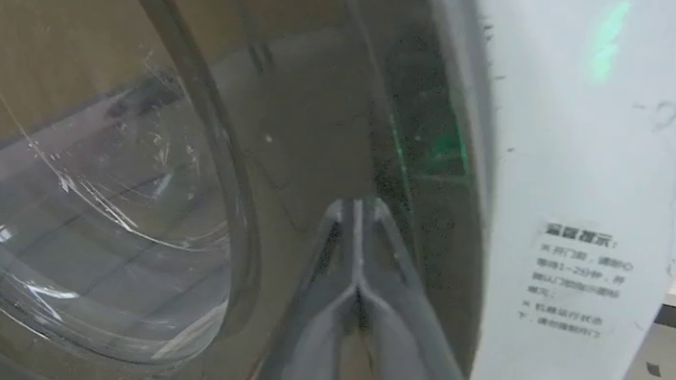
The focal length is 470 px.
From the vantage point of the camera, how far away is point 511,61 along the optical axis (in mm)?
127

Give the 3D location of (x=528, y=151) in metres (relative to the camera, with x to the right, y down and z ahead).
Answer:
(0.056, -0.011, 0.137)

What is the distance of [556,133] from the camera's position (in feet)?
0.43

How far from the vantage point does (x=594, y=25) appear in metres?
0.12

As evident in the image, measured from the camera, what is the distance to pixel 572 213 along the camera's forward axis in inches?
5.58

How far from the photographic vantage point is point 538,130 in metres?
0.13

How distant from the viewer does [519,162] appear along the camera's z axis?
13.9 centimetres

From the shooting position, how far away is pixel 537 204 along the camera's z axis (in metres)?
0.14

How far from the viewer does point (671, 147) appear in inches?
4.89

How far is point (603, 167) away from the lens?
0.13 metres
